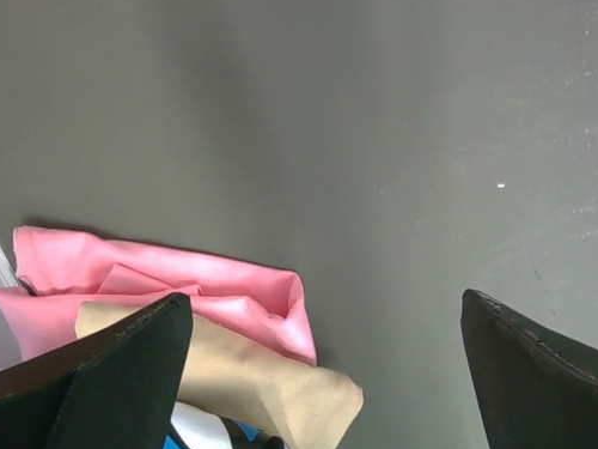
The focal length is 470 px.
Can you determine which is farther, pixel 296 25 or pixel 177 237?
pixel 177 237

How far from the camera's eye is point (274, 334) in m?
0.28

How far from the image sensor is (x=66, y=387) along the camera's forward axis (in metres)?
0.08

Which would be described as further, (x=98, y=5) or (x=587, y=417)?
(x=98, y=5)

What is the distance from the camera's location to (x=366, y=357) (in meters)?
0.32

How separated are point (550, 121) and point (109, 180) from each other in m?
0.26

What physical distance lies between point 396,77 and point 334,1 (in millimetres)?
49

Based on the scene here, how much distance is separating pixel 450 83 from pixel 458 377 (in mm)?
195

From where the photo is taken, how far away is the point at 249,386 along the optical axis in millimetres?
268

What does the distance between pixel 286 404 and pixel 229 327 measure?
0.06 metres

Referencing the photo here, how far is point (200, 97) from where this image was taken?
0.870ft

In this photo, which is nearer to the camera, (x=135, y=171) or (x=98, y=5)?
(x=98, y=5)

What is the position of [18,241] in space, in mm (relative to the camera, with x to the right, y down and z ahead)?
(-170, 10, 289)

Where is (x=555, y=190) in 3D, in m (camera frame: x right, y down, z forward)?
(0.147, -0.019, 0.260)

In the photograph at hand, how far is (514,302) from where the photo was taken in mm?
288

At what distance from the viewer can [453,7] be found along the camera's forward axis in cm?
23.4

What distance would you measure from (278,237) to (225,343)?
70 mm

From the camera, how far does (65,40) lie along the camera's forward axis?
26.2cm

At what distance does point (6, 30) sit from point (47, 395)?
0.26 metres

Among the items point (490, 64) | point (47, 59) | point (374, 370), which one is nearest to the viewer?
point (490, 64)

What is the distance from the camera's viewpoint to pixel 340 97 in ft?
0.84

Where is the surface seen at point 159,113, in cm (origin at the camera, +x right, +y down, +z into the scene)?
(-7.9, -6.3, 27.1)

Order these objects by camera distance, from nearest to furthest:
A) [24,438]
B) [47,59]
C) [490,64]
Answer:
[24,438]
[490,64]
[47,59]
